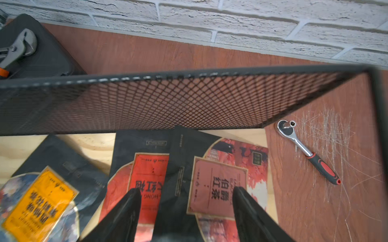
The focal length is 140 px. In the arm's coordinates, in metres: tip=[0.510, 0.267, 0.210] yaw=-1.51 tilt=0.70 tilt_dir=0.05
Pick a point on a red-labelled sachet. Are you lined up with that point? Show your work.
Red-labelled sachet: at (147, 172)
Where the gripper would land if lowered vertically: (188, 190)
Error right in the picture ~ -0.037 m
Error up in the picture ~ 0.012 m
Picture right, in the arm's axes = (cos(yaw), sin(yaw)) = (cos(-1.51), sin(-1.51)) = (0.061, -0.998)
Picture up, in the arm's axes = (-sin(yaw), cos(yaw)) = (0.998, 0.061)
Move = error right * picture right + error up * picture up = -0.037 * (0.061, -0.998) + 0.012 * (0.998, 0.061) = (0.010, 0.038) m
New position = tip + move = (0.510, 0.267) + (0.010, 0.038) = (0.520, 0.305) m
Length of the move = sqrt(0.010**2 + 0.038**2) = 0.039 m
Lined up (within 0.02 m)? 0.039 >= 0.02, so no
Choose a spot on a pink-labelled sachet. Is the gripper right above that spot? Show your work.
Pink-labelled sachet: at (218, 182)
Where the gripper would land if lowered vertically: (188, 190)
Error right in the picture ~ 0.025 m
Error up in the picture ~ 0.005 m
Picture right, in the arm's axes = (cos(yaw), sin(yaw)) = (cos(-1.51), sin(-1.51)) = (0.061, -0.998)
Picture up, in the arm's axes = (-sin(yaw), cos(yaw)) = (0.998, 0.061)
Move = error right * picture right + error up * picture up = 0.025 * (0.061, -0.998) + 0.005 * (0.998, 0.061) = (0.007, -0.025) m
New position = tip + move = (0.510, 0.267) + (0.007, -0.025) = (0.517, 0.242) m
Length of the move = sqrt(0.007**2 + (-0.025)**2) = 0.026 m
Lined up (within 0.02 m)? 0.026 >= 0.02, so no
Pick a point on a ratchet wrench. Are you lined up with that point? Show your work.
Ratchet wrench: at (306, 150)
Where the gripper would land if lowered vertically: (188, 190)
Error right in the picture ~ 0.244 m
Error up in the picture ~ 0.035 m
Picture right, in the arm's axes = (cos(yaw), sin(yaw)) = (cos(-1.51), sin(-1.51)) = (0.061, -0.998)
Picture up, in the arm's axes = (-sin(yaw), cos(yaw)) = (0.998, 0.061)
Move = error right * picture right + error up * picture up = 0.244 * (0.061, -0.998) + 0.035 * (0.998, 0.061) = (0.050, -0.241) m
New position = tip + move = (0.510, 0.267) + (0.050, -0.241) = (0.560, 0.026) m
Length of the move = sqrt(0.050**2 + (-0.241)**2) = 0.246 m
Lined up (within 0.02 m)? 0.246 >= 0.02, so no
